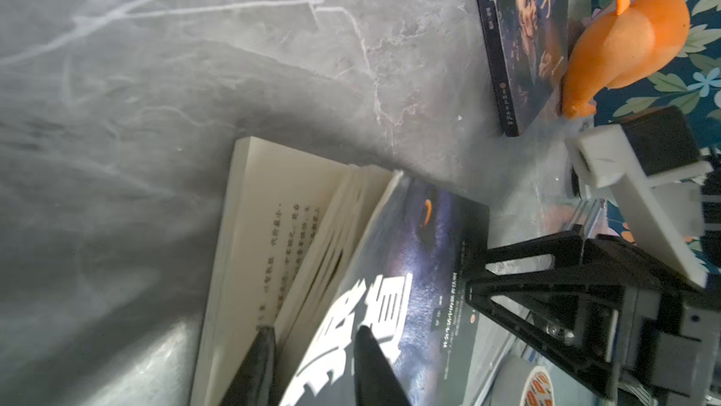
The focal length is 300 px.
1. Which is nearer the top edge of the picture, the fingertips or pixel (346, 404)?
The fingertips
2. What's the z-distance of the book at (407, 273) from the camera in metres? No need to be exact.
0.16 m
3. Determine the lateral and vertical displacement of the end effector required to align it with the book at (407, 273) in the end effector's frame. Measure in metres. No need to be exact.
Right: 0.05 m, down: 0.03 m
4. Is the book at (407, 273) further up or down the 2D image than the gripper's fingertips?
Up
